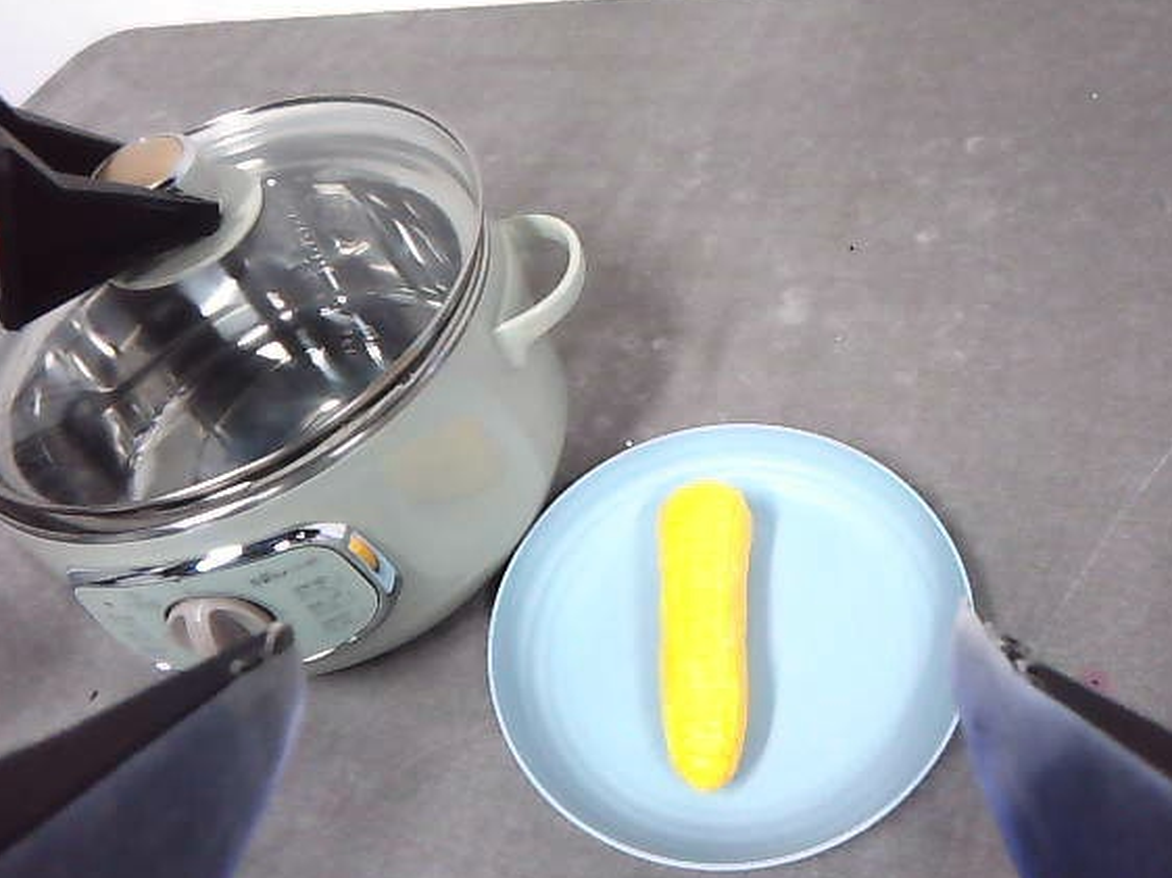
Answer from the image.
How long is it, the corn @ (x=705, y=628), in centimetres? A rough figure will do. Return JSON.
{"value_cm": 13}
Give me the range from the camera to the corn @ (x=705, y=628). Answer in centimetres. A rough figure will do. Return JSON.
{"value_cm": 37}
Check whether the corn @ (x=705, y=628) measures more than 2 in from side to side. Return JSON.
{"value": false}
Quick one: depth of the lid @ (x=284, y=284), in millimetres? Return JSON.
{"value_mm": 493}
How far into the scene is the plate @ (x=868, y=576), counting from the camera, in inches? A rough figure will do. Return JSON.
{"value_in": 16}
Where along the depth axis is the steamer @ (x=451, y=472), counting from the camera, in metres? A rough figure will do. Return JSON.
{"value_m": 0.38}
